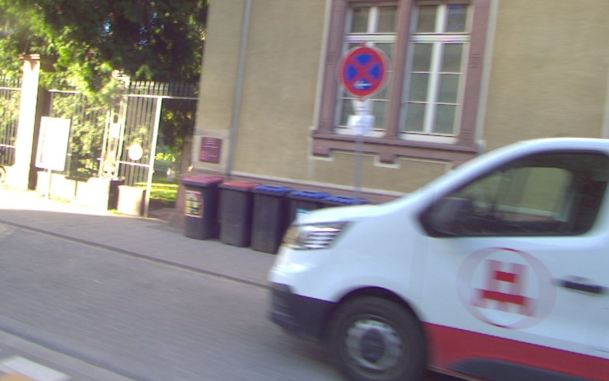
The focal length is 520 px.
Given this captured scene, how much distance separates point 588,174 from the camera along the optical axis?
4963 millimetres

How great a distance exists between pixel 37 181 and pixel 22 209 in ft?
7.93

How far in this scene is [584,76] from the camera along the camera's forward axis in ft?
25.4

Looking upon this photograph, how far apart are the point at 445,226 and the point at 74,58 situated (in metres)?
10.2

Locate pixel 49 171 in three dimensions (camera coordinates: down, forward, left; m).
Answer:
(-0.41, 11.25, 5.81)

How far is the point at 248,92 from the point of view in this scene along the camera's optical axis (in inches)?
377

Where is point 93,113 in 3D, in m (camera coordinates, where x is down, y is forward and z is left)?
(-1.79, 12.13, 5.17)

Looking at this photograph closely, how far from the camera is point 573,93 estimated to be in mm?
7785

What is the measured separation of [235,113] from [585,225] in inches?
266

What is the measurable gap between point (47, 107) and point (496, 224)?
11786 millimetres

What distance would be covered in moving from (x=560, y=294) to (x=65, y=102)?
1167 cm

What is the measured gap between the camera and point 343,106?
9.29 m

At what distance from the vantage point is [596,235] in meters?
3.41

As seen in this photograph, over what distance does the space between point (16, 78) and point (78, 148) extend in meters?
2.51

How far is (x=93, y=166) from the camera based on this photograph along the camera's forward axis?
11.6 m

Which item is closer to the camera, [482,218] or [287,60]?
[482,218]

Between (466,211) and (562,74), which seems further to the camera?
(562,74)

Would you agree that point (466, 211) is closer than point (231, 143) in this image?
Yes

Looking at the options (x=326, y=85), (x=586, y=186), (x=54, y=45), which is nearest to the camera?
(x=586, y=186)

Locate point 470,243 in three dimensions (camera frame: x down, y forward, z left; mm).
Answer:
(339, 3688, -1101)

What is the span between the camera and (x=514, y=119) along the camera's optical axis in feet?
26.4

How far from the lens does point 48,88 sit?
39.0 ft

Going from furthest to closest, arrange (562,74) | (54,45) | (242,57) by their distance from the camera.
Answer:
(54,45), (242,57), (562,74)
